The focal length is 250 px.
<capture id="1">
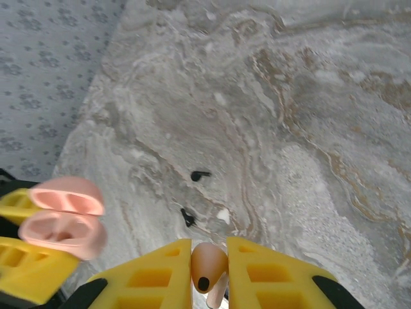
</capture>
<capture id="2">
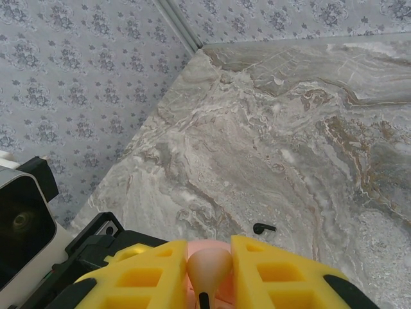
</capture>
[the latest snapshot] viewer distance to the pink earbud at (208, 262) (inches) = 3
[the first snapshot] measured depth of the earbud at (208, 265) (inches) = 3
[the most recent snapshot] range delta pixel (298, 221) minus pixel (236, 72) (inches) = -10
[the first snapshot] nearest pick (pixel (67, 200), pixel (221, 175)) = pixel (67, 200)
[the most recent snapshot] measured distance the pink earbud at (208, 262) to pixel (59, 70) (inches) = 25
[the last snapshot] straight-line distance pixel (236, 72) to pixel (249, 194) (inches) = 12
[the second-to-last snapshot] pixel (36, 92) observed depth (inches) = 24
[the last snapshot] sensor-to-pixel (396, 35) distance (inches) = 16
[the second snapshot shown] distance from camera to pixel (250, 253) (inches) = 3
